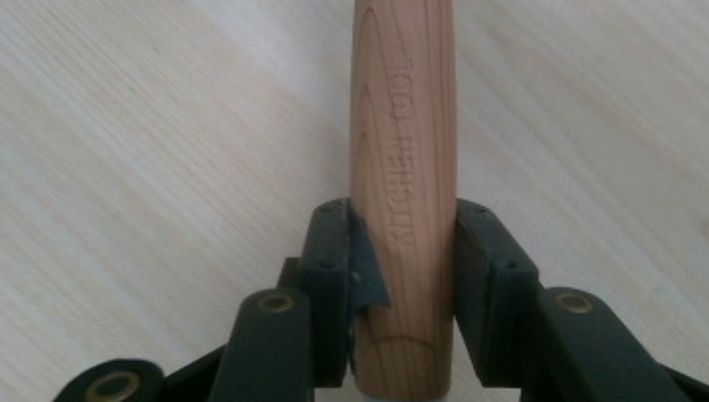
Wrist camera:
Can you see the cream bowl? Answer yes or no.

No

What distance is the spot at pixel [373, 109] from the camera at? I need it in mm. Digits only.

88

